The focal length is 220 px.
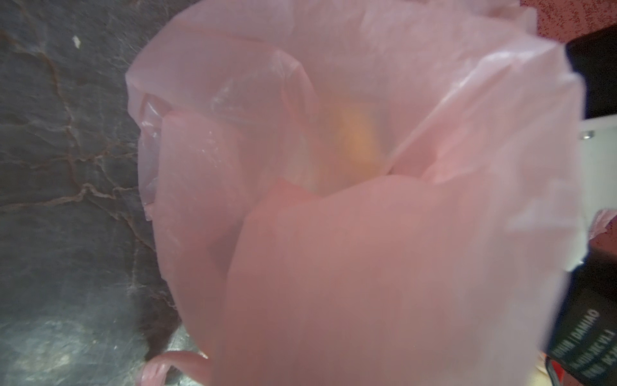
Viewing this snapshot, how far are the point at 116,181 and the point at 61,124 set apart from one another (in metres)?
0.035

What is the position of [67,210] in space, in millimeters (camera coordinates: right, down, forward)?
(-120, 9, 108)

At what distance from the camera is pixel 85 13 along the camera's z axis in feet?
0.381

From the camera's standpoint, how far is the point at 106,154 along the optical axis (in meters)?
0.117

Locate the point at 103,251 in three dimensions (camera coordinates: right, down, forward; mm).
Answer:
(-107, 30, 114)

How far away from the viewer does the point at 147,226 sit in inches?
4.88

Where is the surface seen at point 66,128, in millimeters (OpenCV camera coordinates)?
(-122, -30, 110)

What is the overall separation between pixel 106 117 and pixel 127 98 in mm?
15

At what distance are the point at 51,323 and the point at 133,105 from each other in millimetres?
110

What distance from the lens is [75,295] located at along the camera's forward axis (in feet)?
0.353

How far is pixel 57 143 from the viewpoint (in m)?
0.108

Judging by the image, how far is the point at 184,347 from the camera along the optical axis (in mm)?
129

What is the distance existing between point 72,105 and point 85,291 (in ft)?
0.293

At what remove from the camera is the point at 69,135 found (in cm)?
11.0

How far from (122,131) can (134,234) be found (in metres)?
0.054

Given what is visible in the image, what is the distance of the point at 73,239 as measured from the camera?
0.356ft

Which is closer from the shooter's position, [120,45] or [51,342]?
[51,342]

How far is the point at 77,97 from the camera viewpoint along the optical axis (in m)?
0.113
